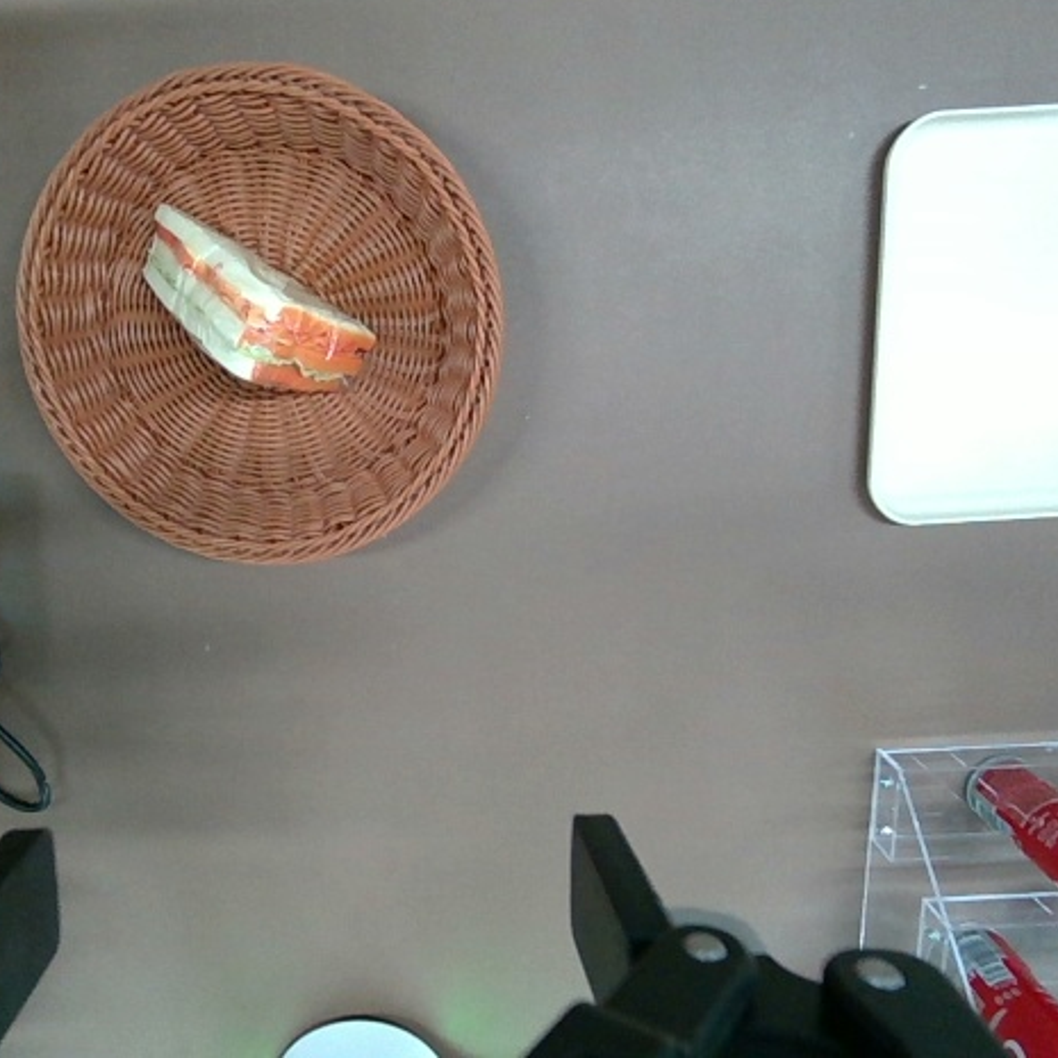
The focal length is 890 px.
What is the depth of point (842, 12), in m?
0.541
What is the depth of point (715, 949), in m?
0.106
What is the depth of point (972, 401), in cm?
59.3
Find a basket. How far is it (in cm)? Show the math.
Position in the image: (274, 153)
Opposite edges: (260, 64), (260, 560)
Apparent size = 560 - 64 = 496 px
Physical size ≈ 29.3 cm
Distance from the camera = focal length × physical size / apparent size = 890 × 29.3 / 496 = 52.6 cm
